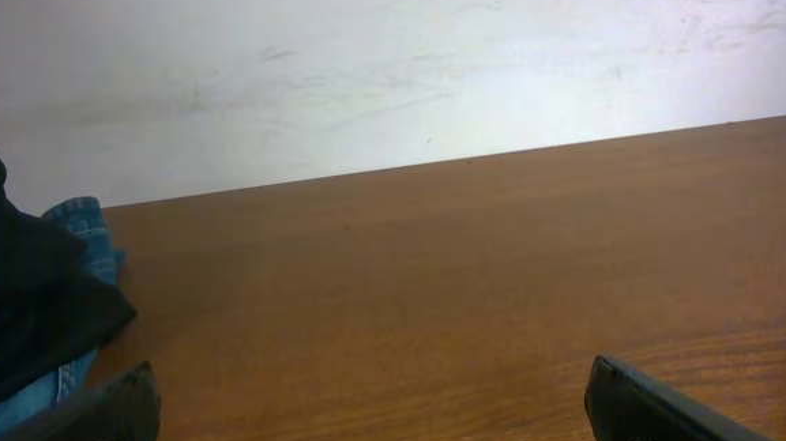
To get my fingers lined up with the black garment near (30,313), which way and how far do I move sideways, in mm? Roughly is fine. Reply in plain English.
Answer: With respect to the gripper tips, the lateral displacement of the black garment near (30,313) is 215 mm left.
How far forward, along the gripper's axis, is the jeans near (76,215) from the tips of the jaws, in mm? Roughly is fine. Reply in plain English.
Answer: Projected onto the approach axis, the distance from the fingertips to the jeans near (76,215) comes to 309 mm.
What distance along the pointing axis separates the jaws from the black garment near (30,313), in mm? Roughly is fine. Reply in plain English.
Answer: The black garment near (30,313) lies ahead of the gripper tips, along the gripper axis, by 149 mm.
